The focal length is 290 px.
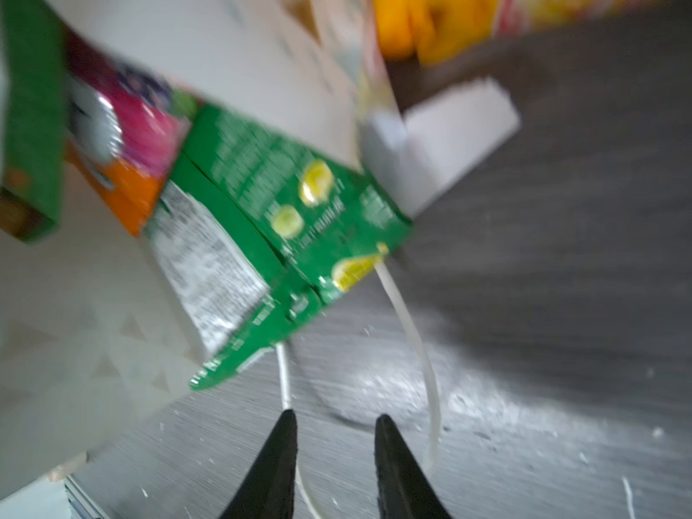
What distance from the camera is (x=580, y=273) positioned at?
0.301 feet

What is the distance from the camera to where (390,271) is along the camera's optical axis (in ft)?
0.407

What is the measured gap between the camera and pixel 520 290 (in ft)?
0.331

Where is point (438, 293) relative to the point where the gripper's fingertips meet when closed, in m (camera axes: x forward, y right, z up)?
(0.022, 0.040, 0.038)

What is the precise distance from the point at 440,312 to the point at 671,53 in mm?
89

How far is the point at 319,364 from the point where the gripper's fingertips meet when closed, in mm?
60

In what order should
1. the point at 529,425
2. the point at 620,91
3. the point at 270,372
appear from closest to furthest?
the point at 620,91
the point at 529,425
the point at 270,372

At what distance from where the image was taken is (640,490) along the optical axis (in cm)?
9.3

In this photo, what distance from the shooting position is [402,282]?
0.122m

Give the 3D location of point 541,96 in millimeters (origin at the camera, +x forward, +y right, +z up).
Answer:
(89, 58, 45)

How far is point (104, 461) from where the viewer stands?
1.261 ft

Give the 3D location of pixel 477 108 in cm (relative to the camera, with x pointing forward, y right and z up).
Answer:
(9.8, 4.3, 4.6)

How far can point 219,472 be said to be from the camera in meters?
0.226

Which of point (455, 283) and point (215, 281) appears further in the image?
point (215, 281)

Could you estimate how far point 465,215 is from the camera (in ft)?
0.346

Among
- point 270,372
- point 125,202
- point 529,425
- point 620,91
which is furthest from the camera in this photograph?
point 270,372

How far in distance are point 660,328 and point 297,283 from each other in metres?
0.116

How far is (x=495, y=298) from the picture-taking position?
0.345 ft

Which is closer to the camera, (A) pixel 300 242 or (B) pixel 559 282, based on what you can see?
(B) pixel 559 282

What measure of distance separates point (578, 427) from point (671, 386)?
2.7 centimetres

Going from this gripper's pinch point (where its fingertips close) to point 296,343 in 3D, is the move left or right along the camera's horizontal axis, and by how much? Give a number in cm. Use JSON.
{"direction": "left", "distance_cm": 2.3}

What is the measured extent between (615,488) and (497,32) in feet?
0.454

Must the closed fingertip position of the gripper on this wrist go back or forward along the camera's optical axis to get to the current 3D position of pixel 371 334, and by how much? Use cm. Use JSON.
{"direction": "forward", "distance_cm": 4.0}

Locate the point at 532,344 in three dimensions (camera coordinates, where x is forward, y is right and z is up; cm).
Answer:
(10.2, 6.3, -2.7)
